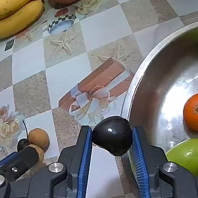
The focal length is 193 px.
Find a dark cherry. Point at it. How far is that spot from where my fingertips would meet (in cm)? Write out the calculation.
Where the fingertips would meet: pixel (111, 135), depth: about 12.9 cm
Dark cherry: pixel (112, 135), depth: about 11.7 cm
Ahead = object depth - fingertip depth = 11.7 - 12.9 = -1.2 cm
Right of the fingertips: about 0.1 cm
Down from the fingertips: about -0.3 cm
Straight-line distance = sqrt(ahead^2 + right^2 + down^2) = sqrt((-1.2)^2 + 0.1^2 + (-0.3)^2) = 1.2 cm
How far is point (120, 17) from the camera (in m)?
0.264
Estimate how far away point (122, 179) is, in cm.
18.6
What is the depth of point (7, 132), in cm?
25.4
